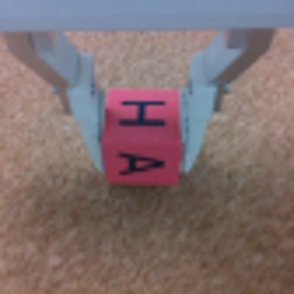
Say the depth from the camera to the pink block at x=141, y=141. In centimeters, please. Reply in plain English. From where the picture was taken, the pink block at x=141, y=141 is about 16.5 cm away.
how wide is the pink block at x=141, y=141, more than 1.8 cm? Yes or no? yes
